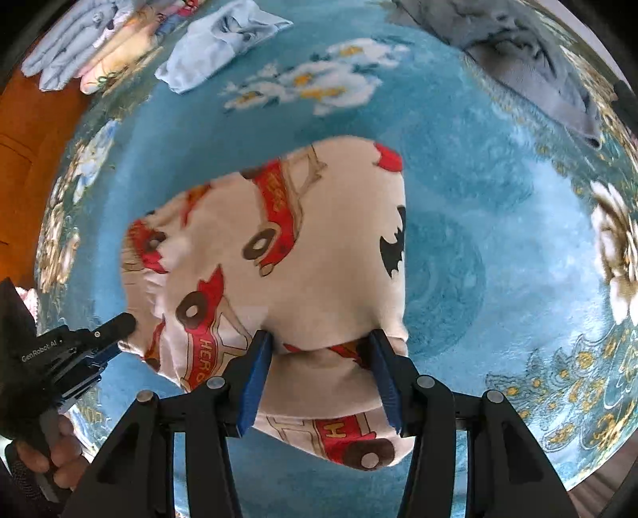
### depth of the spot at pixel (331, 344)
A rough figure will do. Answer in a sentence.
Its depth is about 110 mm.

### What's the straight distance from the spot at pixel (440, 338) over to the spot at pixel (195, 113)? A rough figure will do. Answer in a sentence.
They're about 338 mm apart.

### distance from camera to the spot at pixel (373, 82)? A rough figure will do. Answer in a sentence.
I'd estimate 177 mm.

